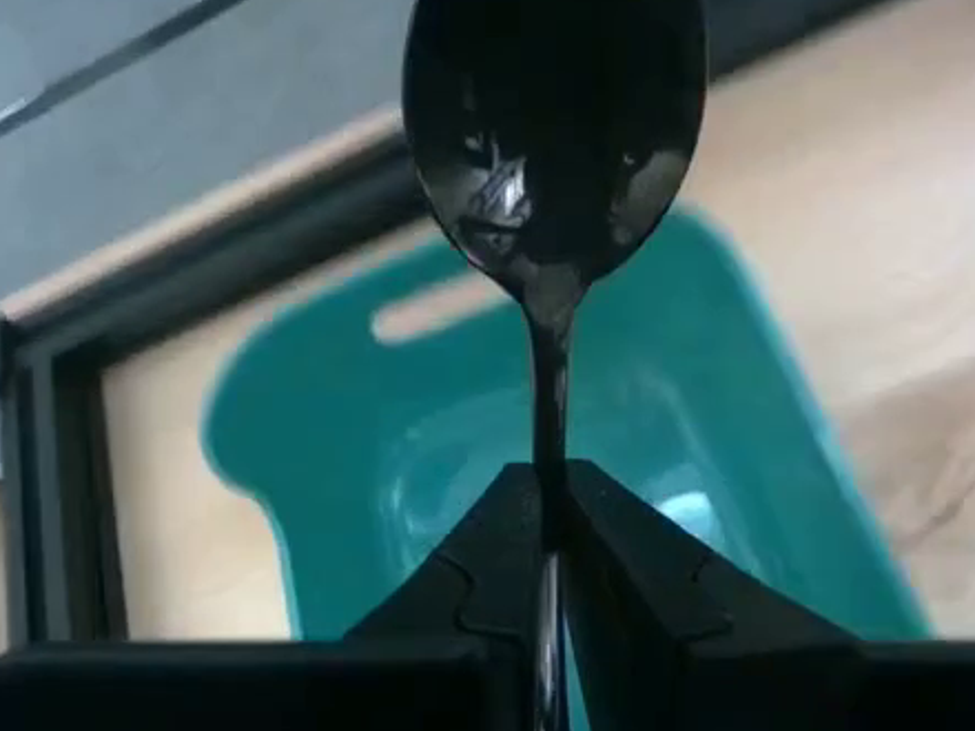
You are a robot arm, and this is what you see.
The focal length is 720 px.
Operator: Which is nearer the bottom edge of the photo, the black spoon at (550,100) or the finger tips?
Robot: the finger tips
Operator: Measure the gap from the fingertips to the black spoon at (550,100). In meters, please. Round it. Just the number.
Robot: 0.06
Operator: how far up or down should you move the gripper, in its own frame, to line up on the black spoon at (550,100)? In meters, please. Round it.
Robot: up by 0.06
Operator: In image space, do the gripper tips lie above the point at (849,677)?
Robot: yes
